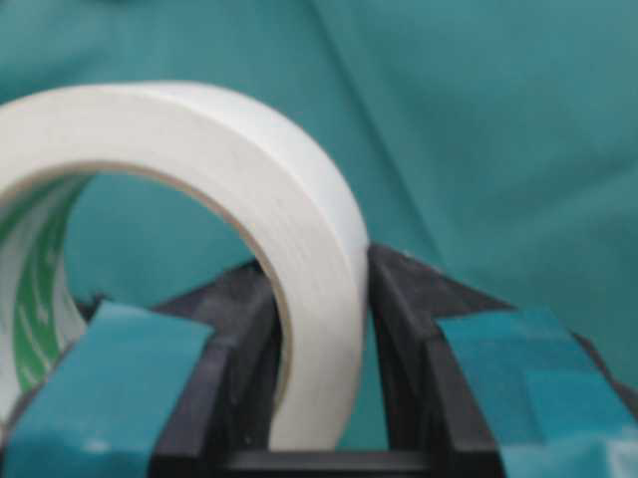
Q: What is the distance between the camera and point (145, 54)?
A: The distance from the camera to point (145, 54) is 47.7 cm.
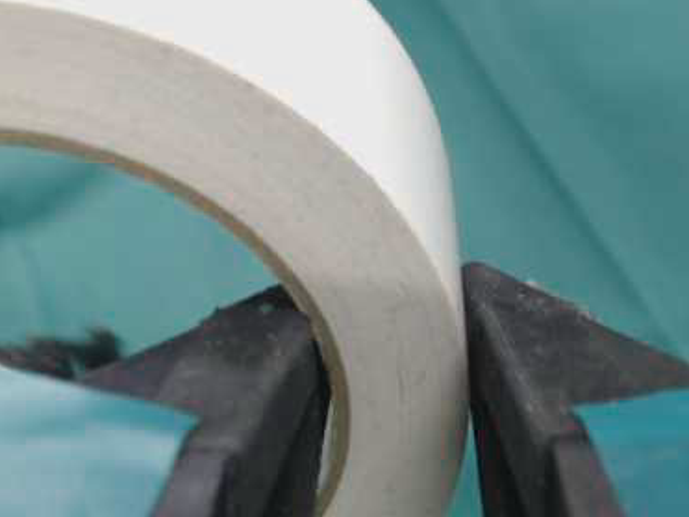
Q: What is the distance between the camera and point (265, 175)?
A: The distance from the camera to point (265, 175) is 11.9 cm.
